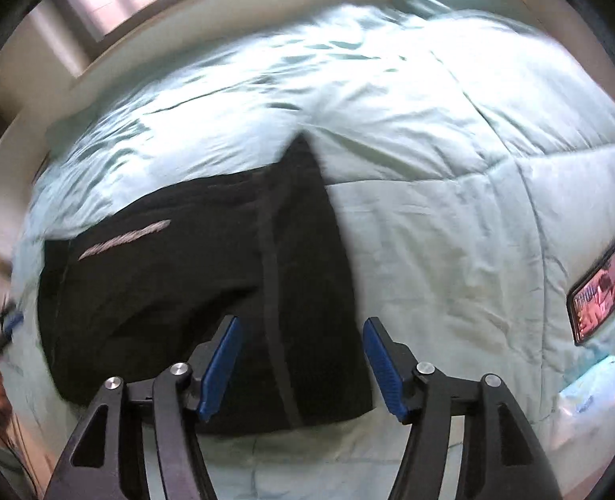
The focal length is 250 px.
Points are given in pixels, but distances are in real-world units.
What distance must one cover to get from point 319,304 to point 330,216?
0.232 feet

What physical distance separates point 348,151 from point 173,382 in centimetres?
31.7

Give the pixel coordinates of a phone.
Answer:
[594,299]

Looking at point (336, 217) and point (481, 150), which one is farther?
point (481, 150)

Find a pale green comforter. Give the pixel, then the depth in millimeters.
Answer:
(443, 230), 238 millimeters

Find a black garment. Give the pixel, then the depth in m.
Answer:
[207, 279], 0.191 m

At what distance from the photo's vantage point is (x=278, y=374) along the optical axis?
16.3 cm

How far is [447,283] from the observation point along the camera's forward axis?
0.219m

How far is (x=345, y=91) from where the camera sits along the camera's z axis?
13.81 inches

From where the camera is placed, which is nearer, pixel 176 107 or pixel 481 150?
pixel 481 150

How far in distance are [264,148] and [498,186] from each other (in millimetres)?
332

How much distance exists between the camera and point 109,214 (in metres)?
0.375

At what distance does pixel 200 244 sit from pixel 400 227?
20.2cm

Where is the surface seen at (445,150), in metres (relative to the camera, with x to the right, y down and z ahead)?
(0.183, -0.133, 0.269)

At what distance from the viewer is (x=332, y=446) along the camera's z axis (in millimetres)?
173

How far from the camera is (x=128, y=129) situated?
457 mm

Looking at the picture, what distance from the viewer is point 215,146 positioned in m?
0.373

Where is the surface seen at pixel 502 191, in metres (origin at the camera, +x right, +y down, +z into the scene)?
(0.233, -0.072, 0.219)

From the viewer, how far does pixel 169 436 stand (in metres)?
0.041

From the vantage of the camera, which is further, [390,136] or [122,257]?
[390,136]
